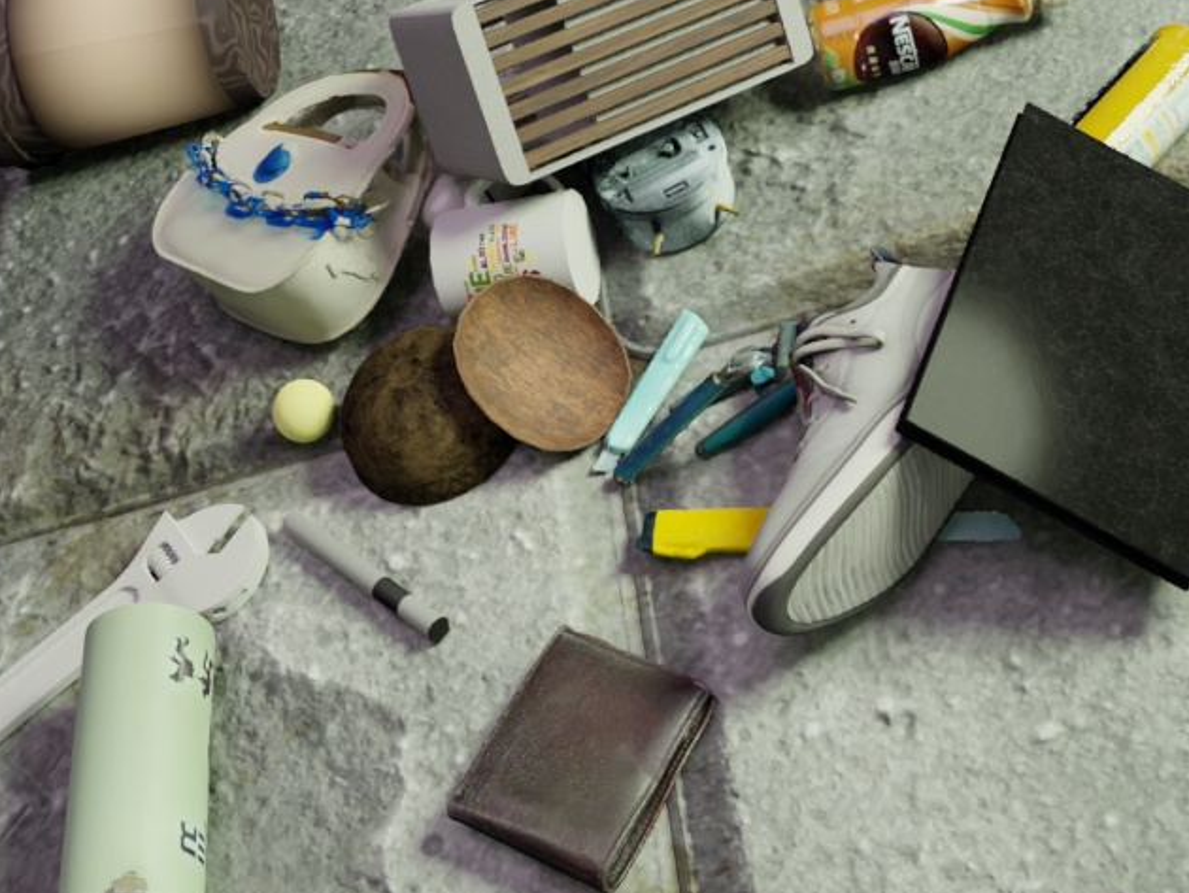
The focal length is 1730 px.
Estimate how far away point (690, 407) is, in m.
0.964
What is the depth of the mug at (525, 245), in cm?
111.6
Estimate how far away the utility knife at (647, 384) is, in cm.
104.3
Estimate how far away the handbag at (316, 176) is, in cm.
118.1
